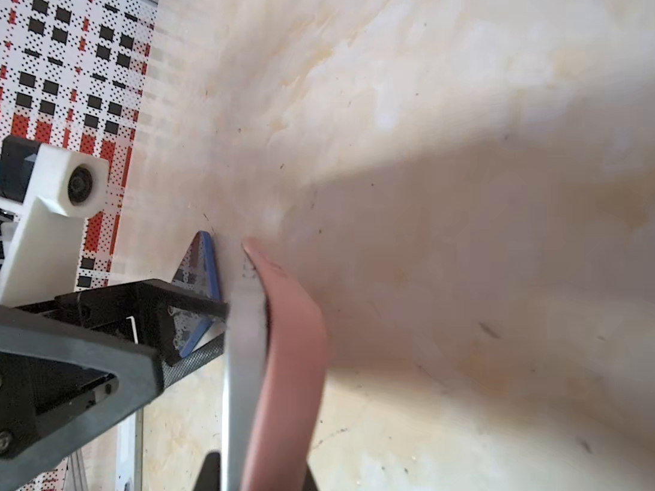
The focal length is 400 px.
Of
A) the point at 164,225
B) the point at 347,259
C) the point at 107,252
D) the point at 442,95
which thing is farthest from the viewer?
the point at 107,252

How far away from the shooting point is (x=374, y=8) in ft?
0.660

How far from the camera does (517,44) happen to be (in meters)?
0.145

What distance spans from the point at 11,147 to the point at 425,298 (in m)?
0.201

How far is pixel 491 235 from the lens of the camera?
14.1cm

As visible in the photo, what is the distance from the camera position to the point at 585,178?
4.90 inches

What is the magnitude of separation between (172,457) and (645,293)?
311mm

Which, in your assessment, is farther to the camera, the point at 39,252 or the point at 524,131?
the point at 39,252

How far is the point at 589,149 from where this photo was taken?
125mm

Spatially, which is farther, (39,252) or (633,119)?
(39,252)

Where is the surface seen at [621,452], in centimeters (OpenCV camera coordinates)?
(6.6, 4.5, 10.9)

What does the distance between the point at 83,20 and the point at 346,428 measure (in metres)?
0.721

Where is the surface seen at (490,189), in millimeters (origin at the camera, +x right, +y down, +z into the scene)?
(50, -17, 143)

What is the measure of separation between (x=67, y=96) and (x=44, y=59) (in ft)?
0.194

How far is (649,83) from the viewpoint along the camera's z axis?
4.63 inches

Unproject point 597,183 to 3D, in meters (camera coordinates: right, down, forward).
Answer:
(0.068, -0.015, 0.122)

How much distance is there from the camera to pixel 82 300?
7.60 inches

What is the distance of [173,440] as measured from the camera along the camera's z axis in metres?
0.304

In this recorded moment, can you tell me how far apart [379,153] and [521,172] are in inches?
2.41

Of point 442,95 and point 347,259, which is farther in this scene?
point 347,259

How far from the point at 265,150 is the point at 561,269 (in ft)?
0.603

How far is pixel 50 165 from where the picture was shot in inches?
6.92

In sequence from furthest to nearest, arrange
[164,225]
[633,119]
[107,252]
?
1. [107,252]
2. [164,225]
3. [633,119]
